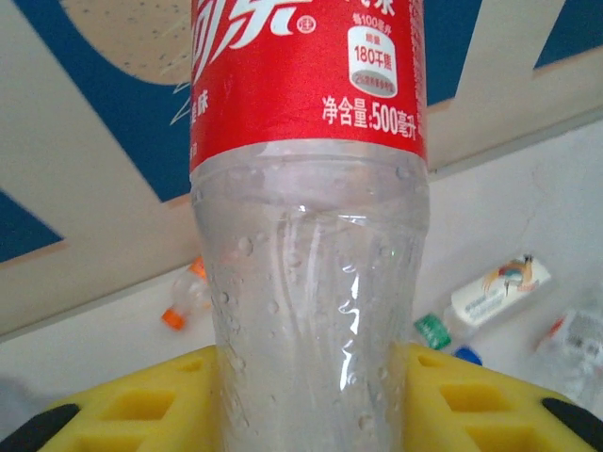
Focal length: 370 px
Question: From where this photo was taken, how far away is point (244, 35)? Use cm.
Answer: Around 7.0 cm.

Question: Work out which of point (187, 223) and point (58, 67) is closer to the camera.
Answer: Pretty sure it's point (58, 67).

Question: Point (383, 104) and point (209, 332): which of them is farther from the lens?
Answer: I'd go with point (209, 332).

Question: Now find how far point (383, 104) is from point (209, 332). Use cm.
Answer: It comes to 48.2 cm.

Question: How far is it from point (187, 223) over to point (58, 67)? Use cm.
Answer: They're about 24.9 cm apart.

Question: How far is point (421, 272) from where the picture was taken? Use cm.
Answer: About 51.2 cm from the camera.

Question: What's the distance to point (187, 188) from the camera position? Use cm.
Answer: It's 46.2 cm away.

Question: So how far is point (244, 35) from point (187, 188)? Use cm.
Answer: Best guess: 41.3 cm.

